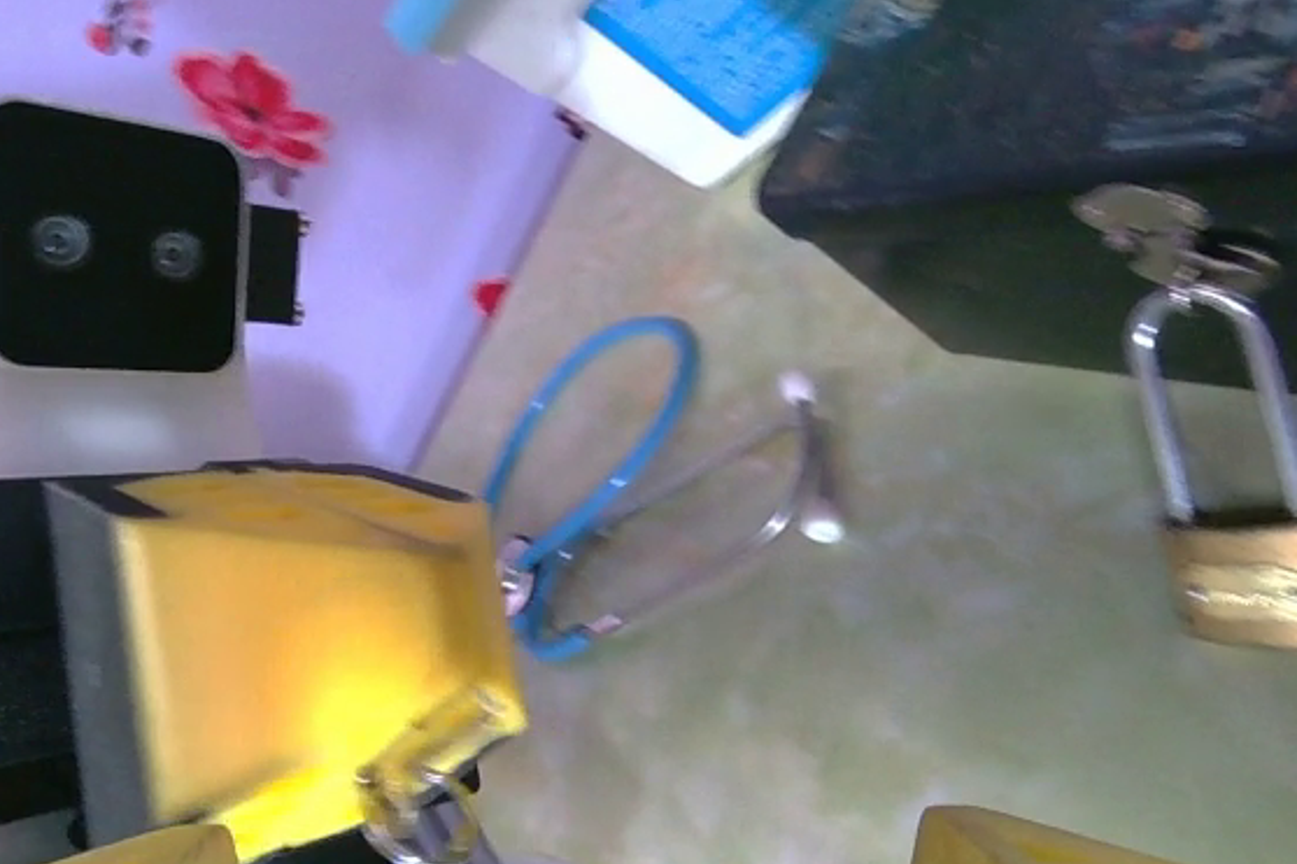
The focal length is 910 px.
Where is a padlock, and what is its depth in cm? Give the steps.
Pixel: (1232, 567)
Endpoints: (1191, 284), (1261, 643)
Size in the image = √((1261 - 1191)² + (643 - 284)²) = 366 px
Real size ≈ 7.1 cm
Distance = focal length × real size / size in the image = 910 × 7.1 / 366 = 17.7 cm
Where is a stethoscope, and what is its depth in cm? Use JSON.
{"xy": [534, 562], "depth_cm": 44.6}
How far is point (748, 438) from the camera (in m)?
0.355
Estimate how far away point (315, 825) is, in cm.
11.6
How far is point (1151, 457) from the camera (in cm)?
22.0
